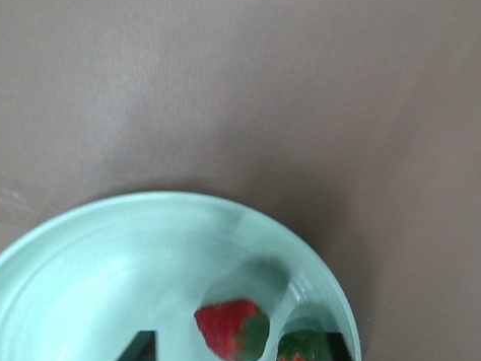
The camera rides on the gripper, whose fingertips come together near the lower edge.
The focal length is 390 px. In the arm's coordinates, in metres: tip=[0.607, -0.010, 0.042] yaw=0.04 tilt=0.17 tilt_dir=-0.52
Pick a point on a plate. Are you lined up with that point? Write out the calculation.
Plate: at (59, 287)
Where the gripper would land: (235, 322)
Gap right in the picture: about -0.084 m
Gap up in the picture: about 0.016 m
Picture right, in the arm's axes = (cos(yaw), sin(yaw)) = (cos(0.04), sin(0.04)) = (0.999, 0.040)
Picture up, in the arm's axes = (-sin(yaw), cos(yaw)) = (-0.040, 0.999)
Move = gap right * picture right + gap up * picture up = -0.084 * (0.999, 0.040) + 0.016 * (-0.040, 0.999) = (-0.085, 0.013) m
New position = tip + move = (0.607, -0.010) + (-0.085, 0.013) = (0.522, 0.003) m
Distance to move = sqrt((-0.085)^2 + 0.013^2) = 0.086 m
Lined up (within 0.02 m)? 0.086 >= 0.02, so no
